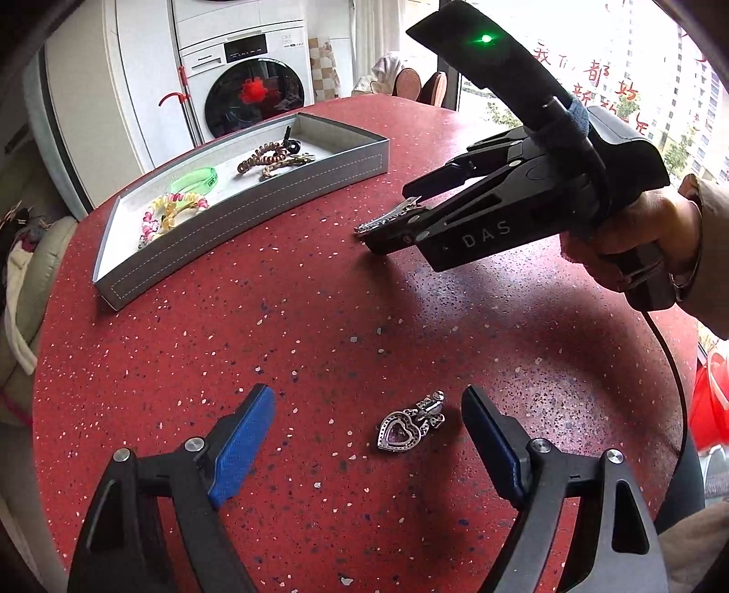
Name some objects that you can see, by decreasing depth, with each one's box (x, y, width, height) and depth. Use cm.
1. green wristband: [166, 167, 52, 28], 28.1 cm
2. brown coiled hair tie: [237, 142, 51, 32], 25.6 cm
3. pink yellow beaded bracelet: [139, 192, 70, 57], 22.0 cm
4. gray rectangular tray: [92, 114, 297, 196], 21.6 cm
5. silver heart hair clip: [377, 390, 68, 62], 11.6 cm

